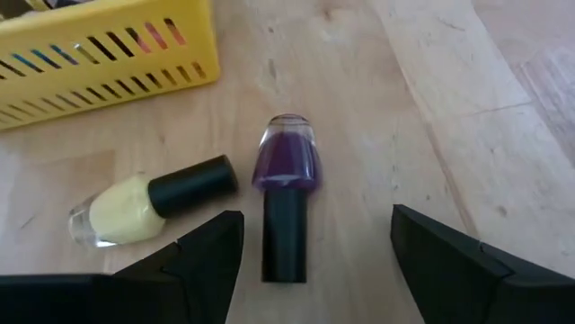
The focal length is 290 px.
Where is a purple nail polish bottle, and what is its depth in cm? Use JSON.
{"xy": [287, 194], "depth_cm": 9.9}
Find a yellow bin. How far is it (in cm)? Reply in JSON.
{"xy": [99, 45], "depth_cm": 10.5}
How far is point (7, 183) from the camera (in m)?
0.132
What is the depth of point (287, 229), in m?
0.094
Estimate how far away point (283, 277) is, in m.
0.090
